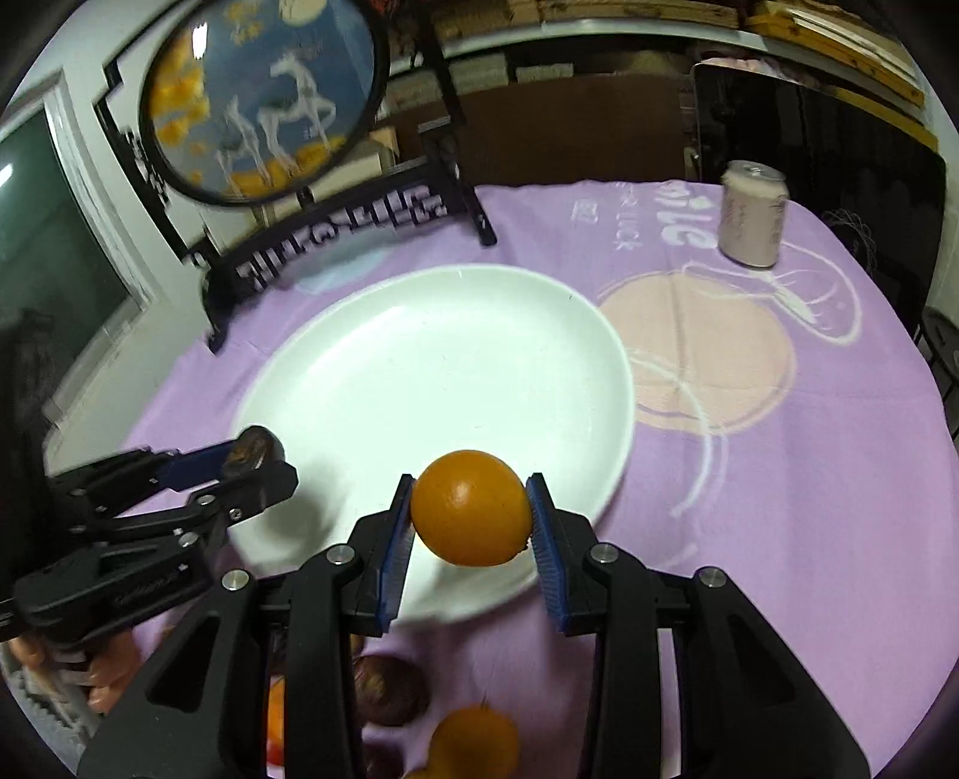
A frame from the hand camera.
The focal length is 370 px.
**Using a depth slice that isolates whichever of the drink can at pixel (754, 190) and the orange-yellow fruit at pixel (471, 512) is nearer, would the slice exclude the orange-yellow fruit at pixel (471, 512)?**
No

**If you ran a tape measure from the lens to each object, which of the orange-yellow fruit at pixel (471, 512) or the drink can at pixel (754, 190) would give the smaller reading?**
The orange-yellow fruit

**To keep a tool well away from the drink can at pixel (754, 190), on which side of the dark fruit at pixel (391, 685) should it wait, left or right in the image?**
Left

**Looking at this photo, which side of the orange-yellow fruit at pixel (471, 512) holds the drink can at pixel (754, 190), left or right?**
Right

**If you slide a sheet of paper up over the printed photo from its bottom edge, which of the orange-yellow fruit at pixel (471, 512) or the dark fruit at pixel (391, 685) gets hidden first?**
The dark fruit

